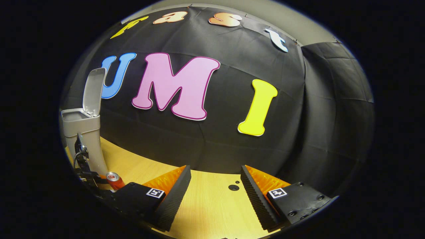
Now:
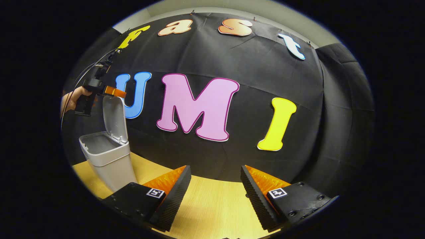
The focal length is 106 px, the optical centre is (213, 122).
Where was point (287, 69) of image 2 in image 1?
[269, 57]
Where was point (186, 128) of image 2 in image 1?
[161, 105]
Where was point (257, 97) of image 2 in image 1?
[237, 77]
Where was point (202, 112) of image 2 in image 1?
[180, 87]
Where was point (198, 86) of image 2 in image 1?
[179, 64]
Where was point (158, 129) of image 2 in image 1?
[132, 108]
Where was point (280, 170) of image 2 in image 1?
[263, 158]
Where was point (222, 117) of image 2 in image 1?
[201, 93]
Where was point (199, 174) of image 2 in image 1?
[175, 162]
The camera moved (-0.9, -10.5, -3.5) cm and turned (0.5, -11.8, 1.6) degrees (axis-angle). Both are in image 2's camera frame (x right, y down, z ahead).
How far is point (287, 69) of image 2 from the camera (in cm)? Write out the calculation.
In image 1: (269, 57)
Lens distortion: too large to triangulate
Depth by eye ~ 40.8 cm
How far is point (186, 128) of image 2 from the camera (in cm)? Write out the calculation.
In image 1: (161, 105)
Lens distortion: too large to triangulate
Depth by eye ~ 49.3 cm
